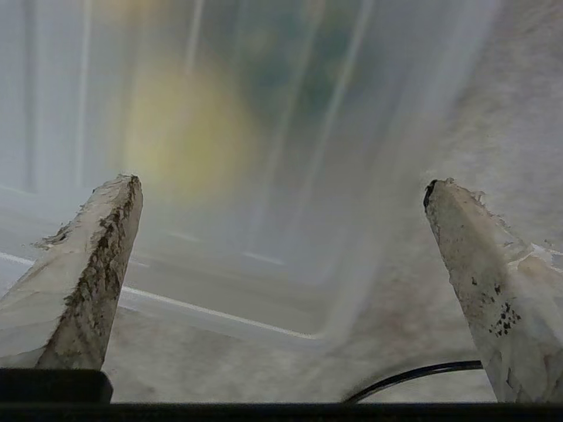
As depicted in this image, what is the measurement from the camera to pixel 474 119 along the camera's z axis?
198mm

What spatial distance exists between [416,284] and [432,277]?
0.011 m

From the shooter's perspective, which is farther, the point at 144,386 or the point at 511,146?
the point at 144,386

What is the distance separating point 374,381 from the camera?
295 mm

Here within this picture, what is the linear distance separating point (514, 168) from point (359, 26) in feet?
0.372

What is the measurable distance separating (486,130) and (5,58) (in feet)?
0.820

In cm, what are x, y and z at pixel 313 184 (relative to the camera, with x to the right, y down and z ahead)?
(1.7, -1.5, 21.6)

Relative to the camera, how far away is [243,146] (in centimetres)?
20.5

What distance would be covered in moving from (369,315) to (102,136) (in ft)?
0.667

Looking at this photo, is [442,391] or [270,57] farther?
[442,391]

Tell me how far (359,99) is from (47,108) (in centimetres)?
16.6

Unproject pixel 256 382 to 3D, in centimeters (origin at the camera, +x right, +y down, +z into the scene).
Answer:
(-2.1, 13.6, 29.7)

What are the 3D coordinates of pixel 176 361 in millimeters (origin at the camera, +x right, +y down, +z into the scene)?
(-83, 118, 288)

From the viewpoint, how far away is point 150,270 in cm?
24.7

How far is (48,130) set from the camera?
0.661 ft

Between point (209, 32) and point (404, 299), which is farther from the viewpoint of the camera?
point (404, 299)

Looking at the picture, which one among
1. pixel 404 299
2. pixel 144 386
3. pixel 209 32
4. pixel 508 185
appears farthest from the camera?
pixel 144 386

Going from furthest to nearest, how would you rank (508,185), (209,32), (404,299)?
(404,299), (508,185), (209,32)

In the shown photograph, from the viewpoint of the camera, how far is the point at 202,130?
0.658 feet

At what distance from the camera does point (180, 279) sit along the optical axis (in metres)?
0.250

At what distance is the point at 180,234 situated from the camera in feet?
0.765

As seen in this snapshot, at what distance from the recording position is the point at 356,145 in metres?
0.205

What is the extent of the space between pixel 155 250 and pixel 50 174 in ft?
0.255
